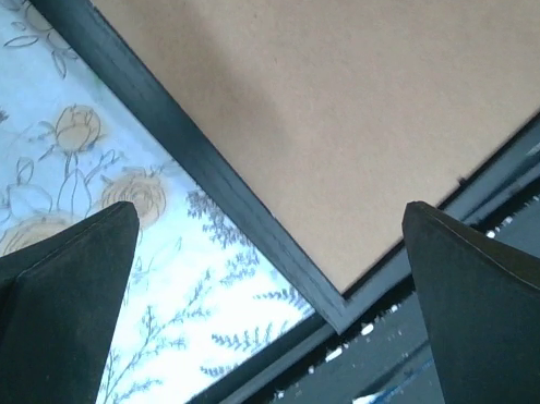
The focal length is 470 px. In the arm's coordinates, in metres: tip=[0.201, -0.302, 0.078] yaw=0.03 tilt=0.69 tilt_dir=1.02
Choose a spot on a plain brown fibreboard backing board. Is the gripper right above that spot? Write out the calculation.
Plain brown fibreboard backing board: pixel (362, 20)
Spot straight below the gripper: (214, 150)
Offset right in the picture ≈ 0.068 m
Offset up in the picture ≈ 0.054 m
Picture right, in the arm's axes = (cos(yaw), sin(yaw)) = (cos(0.03), sin(0.03)) = (1.000, 0.030)
Picture up, in the arm's axes = (-sin(yaw), cos(yaw)) = (-0.030, 1.000)
Move = offset right × picture right + offset up × picture up = 0.068 × (1.000, 0.030) + 0.054 × (-0.030, 1.000) = (0.066, 0.056) m
Goal = tip + move = (0.201, -0.302) + (0.066, 0.056) = (0.267, -0.246) m
Length of the move = √(0.066² + 0.056²) = 0.087 m
Lined up (within 0.02 m)? 0.087 ≥ 0.02, so no
